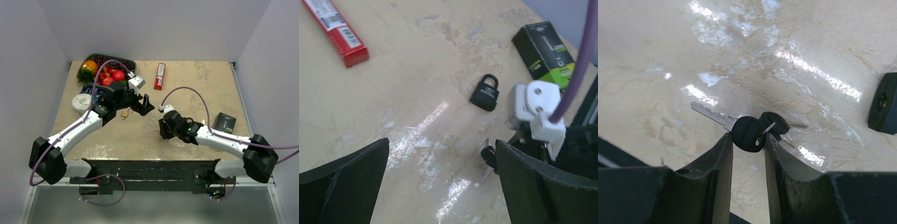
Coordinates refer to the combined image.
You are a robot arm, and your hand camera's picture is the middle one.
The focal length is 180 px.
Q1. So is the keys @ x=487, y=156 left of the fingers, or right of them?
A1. right

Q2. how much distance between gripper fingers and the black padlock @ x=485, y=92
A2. 26.7 cm

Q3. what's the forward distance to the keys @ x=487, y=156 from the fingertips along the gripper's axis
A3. 7.3 cm

